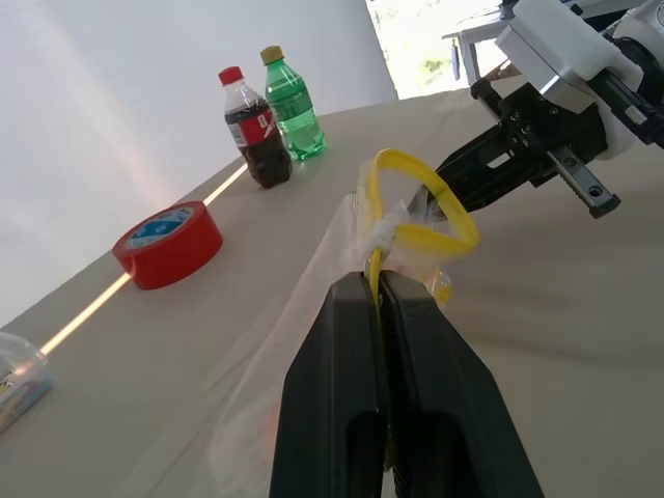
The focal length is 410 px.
Q1. In this picture, how far from the camera is the spot at pixel (29, 363) in mm?
A1. 364

Q2. How far does the camera sit from the spot at pixel (182, 410) in mm?
A2. 270

Q3. What depth does the camera see the spot at pixel (282, 160) at in mm?
A3. 565

Q4. What is the distance between the camera and the spot at pixel (468, 176) in mm?
A4. 241

Q5. how far apart the spot at pixel (282, 160) and the spot at pixel (468, 176)
(in mm)
A5. 365

Q6. How far does the spot at pixel (624, 18) lie from the point of view of this shot in mm?
A6. 201

Q7. Distance, the spot at pixel (624, 18) to the spot at pixel (182, 410) in mm?
A7. 337

Q8. Quick check: how far is the spot at pixel (169, 284) from the spot at pixel (314, 344) in mm?
A8. 409

